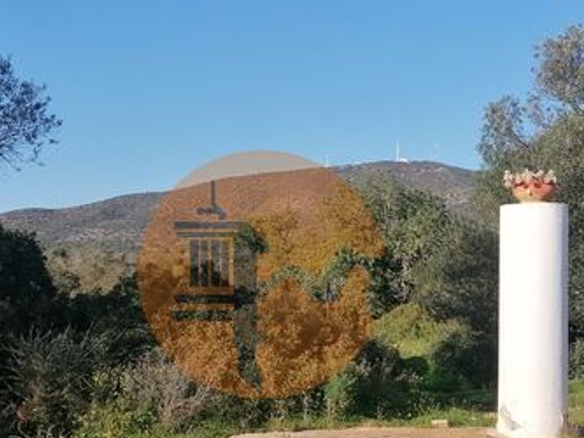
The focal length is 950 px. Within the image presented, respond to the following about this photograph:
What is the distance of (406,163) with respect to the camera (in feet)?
112

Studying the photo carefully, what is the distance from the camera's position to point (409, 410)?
45.0 ft

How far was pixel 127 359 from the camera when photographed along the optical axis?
13.2 m

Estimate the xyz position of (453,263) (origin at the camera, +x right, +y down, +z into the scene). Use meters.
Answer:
(3.53, 0.98, 20.96)

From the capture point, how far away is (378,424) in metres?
12.7

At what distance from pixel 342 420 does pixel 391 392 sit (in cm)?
133

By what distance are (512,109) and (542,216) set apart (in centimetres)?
1253

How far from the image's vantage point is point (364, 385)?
13.4 m

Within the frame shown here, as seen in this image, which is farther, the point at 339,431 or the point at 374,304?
the point at 374,304

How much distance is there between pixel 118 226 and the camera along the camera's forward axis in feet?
107

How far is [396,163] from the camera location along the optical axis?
110 ft

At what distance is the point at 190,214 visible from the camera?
1678 centimetres

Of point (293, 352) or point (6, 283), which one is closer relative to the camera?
point (293, 352)

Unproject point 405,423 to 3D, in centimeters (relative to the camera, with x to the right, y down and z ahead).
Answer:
(153, 276, 1276)

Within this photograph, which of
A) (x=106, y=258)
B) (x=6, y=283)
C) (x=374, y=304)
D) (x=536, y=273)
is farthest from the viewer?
(x=374, y=304)

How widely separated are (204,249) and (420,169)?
22119 millimetres

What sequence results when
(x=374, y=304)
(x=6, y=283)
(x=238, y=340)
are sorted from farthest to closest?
(x=374, y=304), (x=6, y=283), (x=238, y=340)

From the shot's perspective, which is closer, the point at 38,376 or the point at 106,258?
the point at 38,376

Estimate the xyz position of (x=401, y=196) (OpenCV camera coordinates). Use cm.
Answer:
(329, -67, 2905)

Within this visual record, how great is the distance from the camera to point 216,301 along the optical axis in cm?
1413

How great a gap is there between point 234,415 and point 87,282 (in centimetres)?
661

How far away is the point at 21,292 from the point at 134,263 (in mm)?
1969

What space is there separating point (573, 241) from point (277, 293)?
367 inches
